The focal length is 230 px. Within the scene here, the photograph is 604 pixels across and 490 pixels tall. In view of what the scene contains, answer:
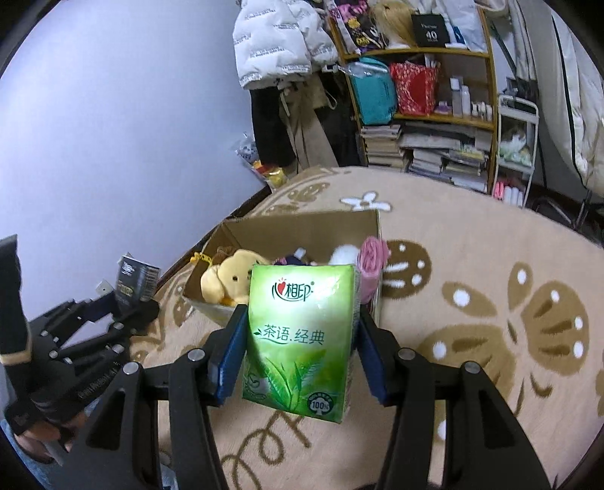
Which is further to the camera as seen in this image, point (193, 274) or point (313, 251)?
point (313, 251)

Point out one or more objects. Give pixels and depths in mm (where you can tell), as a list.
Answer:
- black pack [134, 280]: 159 mm
- beige patterned carpet [471, 301]: 253 mm
- yellow plush [230, 277]: 273 mm
- green tissue pack [302, 339]: 94 mm
- box [302, 225]: 323 mm
- white cart [517, 150]

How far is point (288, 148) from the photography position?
1.13 m

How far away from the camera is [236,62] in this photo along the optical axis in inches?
26.83

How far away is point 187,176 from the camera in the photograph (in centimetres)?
108.0

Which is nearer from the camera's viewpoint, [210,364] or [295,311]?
[210,364]

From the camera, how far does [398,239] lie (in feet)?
1.22

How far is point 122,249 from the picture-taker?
3.051 feet

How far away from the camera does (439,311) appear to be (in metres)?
0.26

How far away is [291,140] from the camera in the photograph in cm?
111.3

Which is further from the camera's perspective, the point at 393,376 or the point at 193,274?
the point at 193,274

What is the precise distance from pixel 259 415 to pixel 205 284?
0.603 feet

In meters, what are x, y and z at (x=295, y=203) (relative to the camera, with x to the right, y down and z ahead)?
(-0.015, -0.115, 0.567)

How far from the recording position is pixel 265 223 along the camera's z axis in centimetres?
33.6

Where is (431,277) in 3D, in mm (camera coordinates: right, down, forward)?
(191, 40, 302)

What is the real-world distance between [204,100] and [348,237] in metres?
1.17

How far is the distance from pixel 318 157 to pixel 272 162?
24.4 centimetres

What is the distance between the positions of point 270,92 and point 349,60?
40.3 cm
